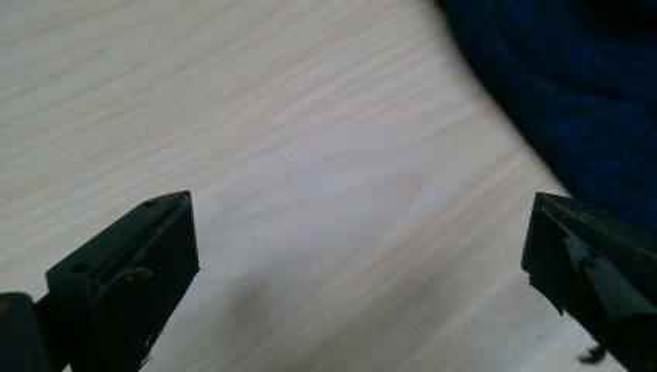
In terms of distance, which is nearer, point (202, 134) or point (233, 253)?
point (233, 253)

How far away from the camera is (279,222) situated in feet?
0.423

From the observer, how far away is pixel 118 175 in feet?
0.447

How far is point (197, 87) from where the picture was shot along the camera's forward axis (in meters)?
0.156

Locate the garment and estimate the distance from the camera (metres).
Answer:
(574, 86), 0.151 metres

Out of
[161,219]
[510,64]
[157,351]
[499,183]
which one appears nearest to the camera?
[161,219]

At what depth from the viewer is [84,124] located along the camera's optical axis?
0.147 meters

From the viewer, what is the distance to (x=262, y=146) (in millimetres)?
143

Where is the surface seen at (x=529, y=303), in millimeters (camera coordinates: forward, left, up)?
(118, -71, -41)

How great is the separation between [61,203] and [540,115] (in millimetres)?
202

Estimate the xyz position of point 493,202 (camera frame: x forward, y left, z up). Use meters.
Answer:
(0.134, -0.066, -0.006)

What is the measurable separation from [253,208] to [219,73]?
2.85 inches

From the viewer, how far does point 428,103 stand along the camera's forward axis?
0.506ft

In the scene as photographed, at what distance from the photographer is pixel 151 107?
15.1 centimetres

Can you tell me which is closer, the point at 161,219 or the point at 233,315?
the point at 161,219

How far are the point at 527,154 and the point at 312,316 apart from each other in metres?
0.112

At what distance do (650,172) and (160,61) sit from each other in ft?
0.716

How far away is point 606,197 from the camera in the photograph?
132 mm
